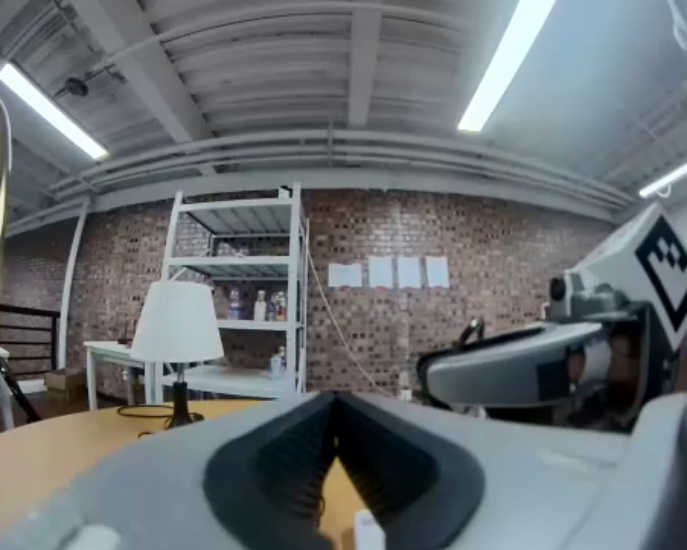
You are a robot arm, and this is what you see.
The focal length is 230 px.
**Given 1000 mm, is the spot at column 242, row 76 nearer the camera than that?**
No.

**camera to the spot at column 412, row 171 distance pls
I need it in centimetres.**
Roughly 214.3 cm from the viewpoint.

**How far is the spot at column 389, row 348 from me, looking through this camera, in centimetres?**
180.3 cm, roughly.

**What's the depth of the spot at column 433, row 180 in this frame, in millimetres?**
2139 mm from the camera.

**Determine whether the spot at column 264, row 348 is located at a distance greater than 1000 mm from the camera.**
Yes.

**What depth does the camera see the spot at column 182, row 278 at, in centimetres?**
Looks like 177.4 cm.

